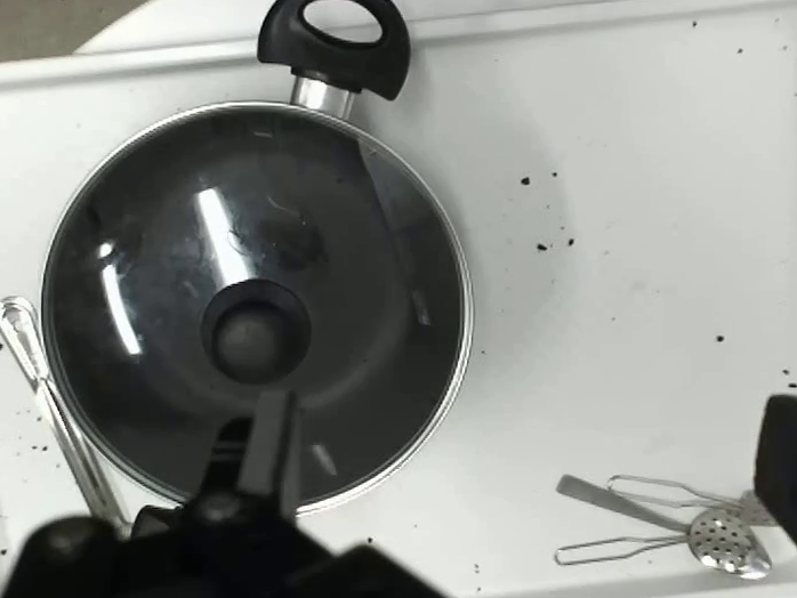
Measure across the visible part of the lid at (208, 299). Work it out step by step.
Real size ≈ 26.1 cm
Endpoints: (42, 292), (464, 311)
Apparent size = √((464 - 42)² + (311 - 292)²) = 422 px
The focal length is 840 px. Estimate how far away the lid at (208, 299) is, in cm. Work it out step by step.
Depth = focal length · real size / apparent size = 840 · 26.1 / 422 = 52.0 cm
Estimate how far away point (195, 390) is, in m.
0.567
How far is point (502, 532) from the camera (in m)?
0.650
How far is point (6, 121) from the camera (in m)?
0.594
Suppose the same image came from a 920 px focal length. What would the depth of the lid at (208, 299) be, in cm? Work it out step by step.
Depth = focal length · real size / apparent size = 920 · 26.1 / 422 = 56.9 cm
